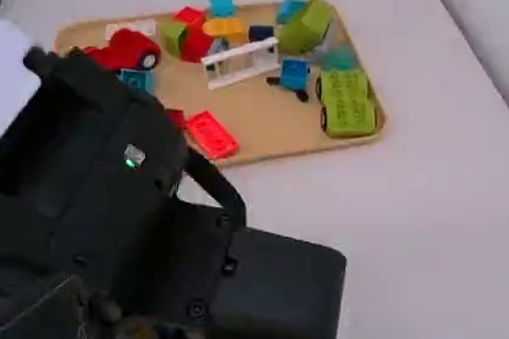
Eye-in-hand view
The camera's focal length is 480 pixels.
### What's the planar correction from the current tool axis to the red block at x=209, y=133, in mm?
Left: 116 mm, down: 170 mm

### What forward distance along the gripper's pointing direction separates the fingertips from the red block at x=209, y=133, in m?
0.397 m

